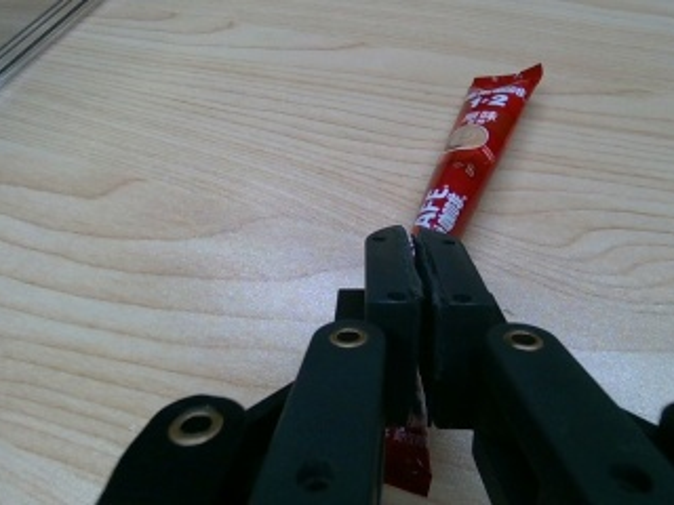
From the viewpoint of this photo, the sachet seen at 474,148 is 137 millimeters away.
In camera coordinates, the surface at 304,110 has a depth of 178 millimeters.
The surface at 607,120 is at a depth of 157 millimeters.
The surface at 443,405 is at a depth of 78 millimeters.
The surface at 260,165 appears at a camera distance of 165 millimeters.
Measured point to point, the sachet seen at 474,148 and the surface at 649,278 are 62 millimeters apart.
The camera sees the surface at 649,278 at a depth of 122 millimeters.
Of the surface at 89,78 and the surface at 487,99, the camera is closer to the surface at 487,99.
